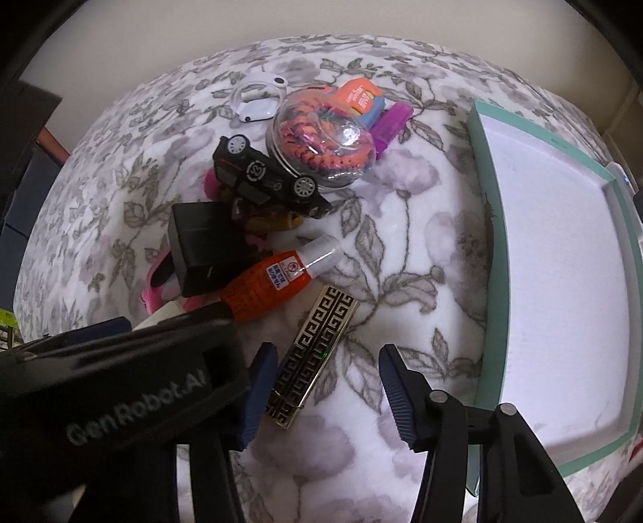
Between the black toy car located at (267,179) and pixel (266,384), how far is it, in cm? 9.4 cm
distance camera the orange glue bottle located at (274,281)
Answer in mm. 130 mm
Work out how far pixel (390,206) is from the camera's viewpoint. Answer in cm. 15.5 cm
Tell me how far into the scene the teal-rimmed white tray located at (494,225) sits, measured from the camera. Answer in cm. 12.3 cm
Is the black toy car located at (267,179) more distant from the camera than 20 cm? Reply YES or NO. NO
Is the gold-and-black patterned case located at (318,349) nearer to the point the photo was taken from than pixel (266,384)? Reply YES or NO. NO
